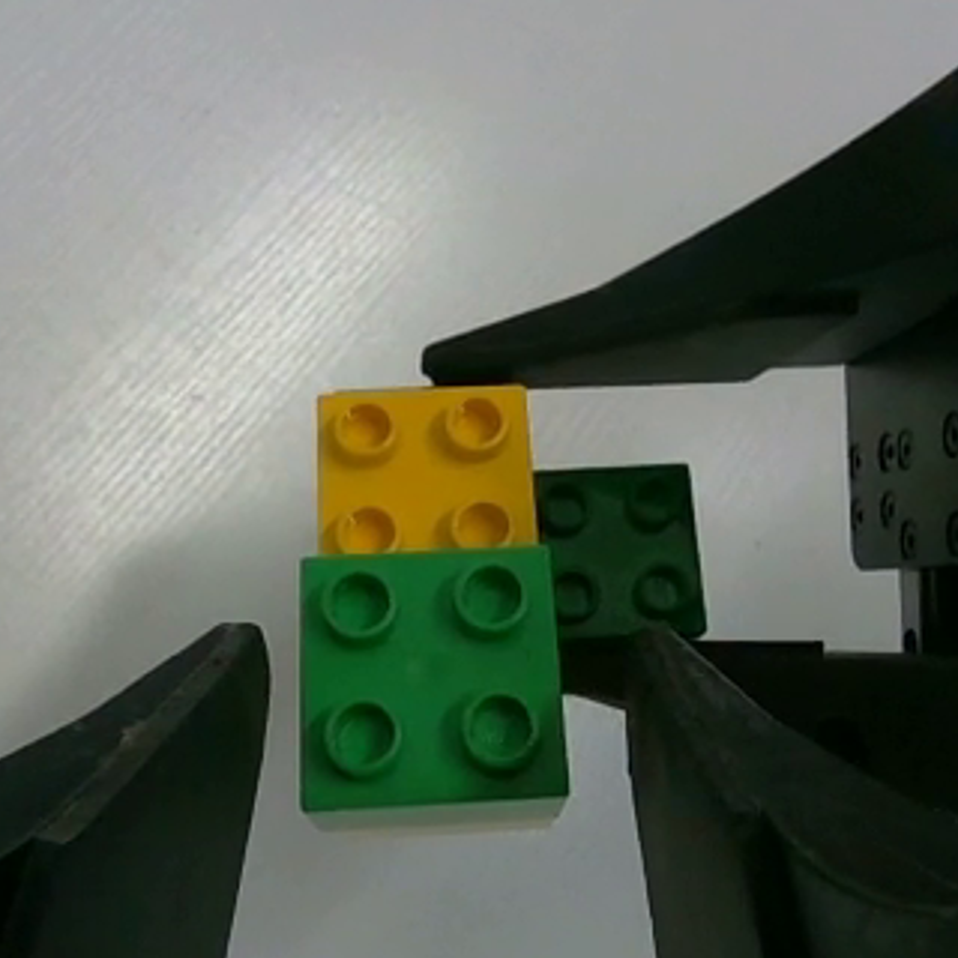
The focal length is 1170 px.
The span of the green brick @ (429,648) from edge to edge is 3.1 centimetres.
